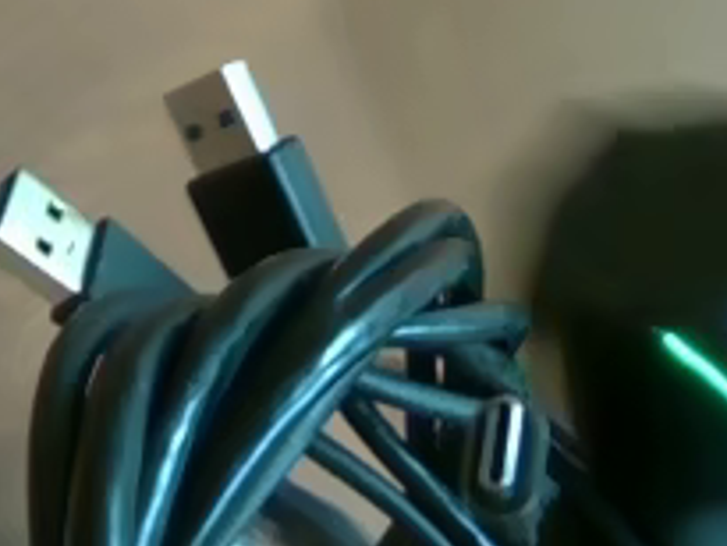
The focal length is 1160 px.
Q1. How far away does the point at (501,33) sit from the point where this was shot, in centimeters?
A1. 90.1 cm.

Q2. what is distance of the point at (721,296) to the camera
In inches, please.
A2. 8.3 in.

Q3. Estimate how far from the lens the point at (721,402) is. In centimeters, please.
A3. 22.5 cm.

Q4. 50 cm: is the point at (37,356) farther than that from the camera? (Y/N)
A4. N.

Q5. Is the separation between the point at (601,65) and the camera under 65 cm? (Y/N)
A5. N.

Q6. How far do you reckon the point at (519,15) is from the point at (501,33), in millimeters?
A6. 17 mm.

